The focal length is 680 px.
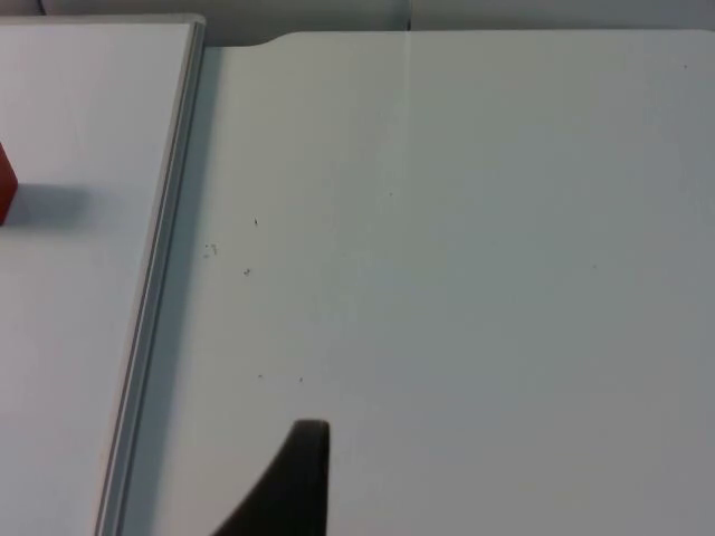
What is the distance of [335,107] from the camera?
24.70 inches

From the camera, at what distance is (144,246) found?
0.51 metres

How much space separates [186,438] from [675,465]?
28.9 cm

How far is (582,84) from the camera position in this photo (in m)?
0.65

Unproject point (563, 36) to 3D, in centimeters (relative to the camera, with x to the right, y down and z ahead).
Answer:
(21.3, -25.9, 70.7)

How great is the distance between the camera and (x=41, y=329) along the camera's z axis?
454 millimetres

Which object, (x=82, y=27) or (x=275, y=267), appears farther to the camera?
(x=82, y=27)

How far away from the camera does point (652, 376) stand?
0.44 meters

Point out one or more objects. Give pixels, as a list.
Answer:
- red cube (6, 184)

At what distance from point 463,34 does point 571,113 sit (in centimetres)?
16.2

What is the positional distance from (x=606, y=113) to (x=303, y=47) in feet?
0.99

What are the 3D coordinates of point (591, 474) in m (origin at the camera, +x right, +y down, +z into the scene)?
(0.136, 0.108, 0.398)

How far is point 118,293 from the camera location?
0.48 metres

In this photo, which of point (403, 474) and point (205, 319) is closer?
point (403, 474)

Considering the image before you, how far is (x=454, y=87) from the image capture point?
0.65m

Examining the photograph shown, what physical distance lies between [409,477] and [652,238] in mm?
272

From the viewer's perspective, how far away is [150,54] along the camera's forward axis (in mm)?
667
